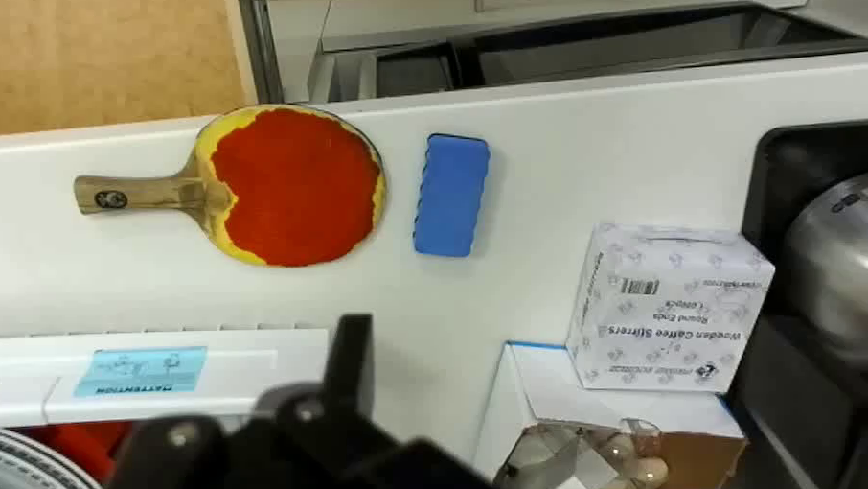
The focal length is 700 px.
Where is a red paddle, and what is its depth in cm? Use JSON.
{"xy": [294, 190], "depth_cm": 59.9}
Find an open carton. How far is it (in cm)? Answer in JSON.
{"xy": [519, 416], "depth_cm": 65.3}
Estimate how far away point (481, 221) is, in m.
0.65
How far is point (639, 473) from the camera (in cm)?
68.1
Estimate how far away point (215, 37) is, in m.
0.67
